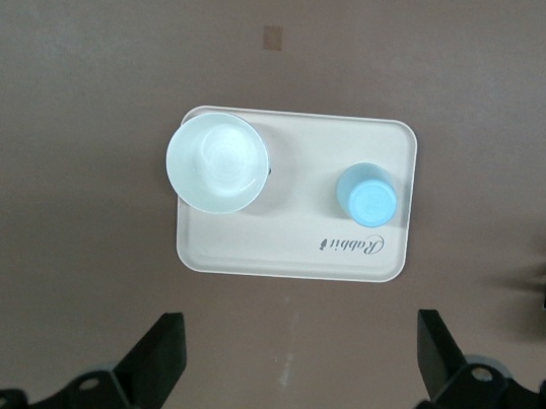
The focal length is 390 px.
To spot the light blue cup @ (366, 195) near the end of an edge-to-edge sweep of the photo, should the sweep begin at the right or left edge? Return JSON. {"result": "left"}
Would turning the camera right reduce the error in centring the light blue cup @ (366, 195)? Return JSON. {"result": "yes"}
